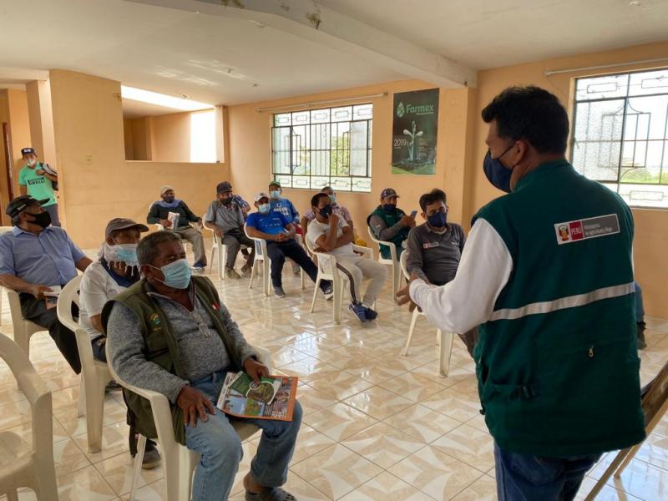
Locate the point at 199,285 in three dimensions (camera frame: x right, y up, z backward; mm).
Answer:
(-558, -144, -2010)

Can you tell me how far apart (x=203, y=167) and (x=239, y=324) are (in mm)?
5855

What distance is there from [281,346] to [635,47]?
167 inches

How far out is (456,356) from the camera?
3533 mm

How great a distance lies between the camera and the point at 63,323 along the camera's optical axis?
7.59ft

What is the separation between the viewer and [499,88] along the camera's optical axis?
18.0 ft

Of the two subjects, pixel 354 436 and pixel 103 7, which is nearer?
pixel 354 436

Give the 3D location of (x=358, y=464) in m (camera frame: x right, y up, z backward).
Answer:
(0.11, -0.98, -2.22)

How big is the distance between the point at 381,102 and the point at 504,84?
1.82 m

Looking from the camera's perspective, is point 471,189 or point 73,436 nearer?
point 73,436

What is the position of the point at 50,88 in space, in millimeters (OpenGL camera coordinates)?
(-4338, 2485, -7387)

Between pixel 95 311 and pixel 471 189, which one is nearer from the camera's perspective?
pixel 95 311

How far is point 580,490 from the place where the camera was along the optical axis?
6.64 feet

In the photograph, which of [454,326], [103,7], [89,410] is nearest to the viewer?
[454,326]

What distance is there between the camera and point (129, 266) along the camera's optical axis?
95.8 inches

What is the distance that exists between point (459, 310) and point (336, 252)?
3.59m

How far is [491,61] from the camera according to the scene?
17.2 ft

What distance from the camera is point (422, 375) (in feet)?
10.5

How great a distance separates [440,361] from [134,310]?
2.10 metres

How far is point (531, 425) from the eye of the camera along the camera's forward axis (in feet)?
3.41

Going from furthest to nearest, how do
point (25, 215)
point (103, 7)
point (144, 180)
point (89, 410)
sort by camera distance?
point (144, 180), point (103, 7), point (25, 215), point (89, 410)

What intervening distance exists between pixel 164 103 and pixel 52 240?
26.3 feet

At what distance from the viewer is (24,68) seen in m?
7.15
